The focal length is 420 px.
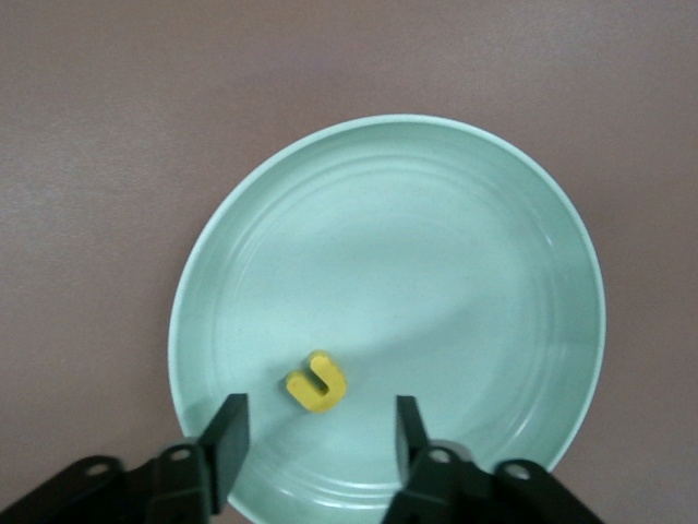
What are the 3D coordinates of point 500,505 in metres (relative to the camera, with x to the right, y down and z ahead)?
(0.036, 0.059, 0.102)

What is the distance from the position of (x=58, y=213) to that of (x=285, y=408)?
130 millimetres

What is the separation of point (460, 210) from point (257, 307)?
10.5 centimetres

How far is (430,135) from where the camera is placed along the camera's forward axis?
18.1 cm

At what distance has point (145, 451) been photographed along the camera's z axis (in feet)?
0.63

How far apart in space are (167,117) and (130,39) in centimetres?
3.4

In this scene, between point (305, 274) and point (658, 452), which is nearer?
point (305, 274)

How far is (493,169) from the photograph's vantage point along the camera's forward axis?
0.629 feet

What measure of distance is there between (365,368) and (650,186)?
7.27 inches

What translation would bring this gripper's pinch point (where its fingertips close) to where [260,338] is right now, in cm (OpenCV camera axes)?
(-3.1, -2.6, 2.8)

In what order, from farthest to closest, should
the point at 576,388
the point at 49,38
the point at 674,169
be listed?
the point at 674,169
the point at 576,388
the point at 49,38

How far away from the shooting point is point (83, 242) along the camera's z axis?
0.585 feet

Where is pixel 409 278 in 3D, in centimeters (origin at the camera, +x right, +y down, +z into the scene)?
(2.8, 0.7, 20.3)

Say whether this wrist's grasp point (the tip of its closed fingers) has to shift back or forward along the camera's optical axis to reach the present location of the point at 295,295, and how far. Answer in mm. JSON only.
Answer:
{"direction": "forward", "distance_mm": 30}

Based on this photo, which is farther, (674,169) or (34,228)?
(674,169)

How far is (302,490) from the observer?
0.648 feet

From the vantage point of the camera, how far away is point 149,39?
175 millimetres

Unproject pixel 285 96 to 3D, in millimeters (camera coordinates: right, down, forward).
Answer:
(-30, -75, 188)

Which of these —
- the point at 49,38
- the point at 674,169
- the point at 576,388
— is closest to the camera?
the point at 49,38

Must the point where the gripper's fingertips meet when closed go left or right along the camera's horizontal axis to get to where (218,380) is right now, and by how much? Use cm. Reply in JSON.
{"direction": "left", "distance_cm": 4.7}

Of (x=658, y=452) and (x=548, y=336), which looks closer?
(x=548, y=336)

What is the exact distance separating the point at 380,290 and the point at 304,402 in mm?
62

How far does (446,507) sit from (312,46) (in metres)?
0.18

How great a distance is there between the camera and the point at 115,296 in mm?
183

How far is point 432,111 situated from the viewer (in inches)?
7.94

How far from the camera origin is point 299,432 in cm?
20.1

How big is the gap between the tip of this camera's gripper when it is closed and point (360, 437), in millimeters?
53
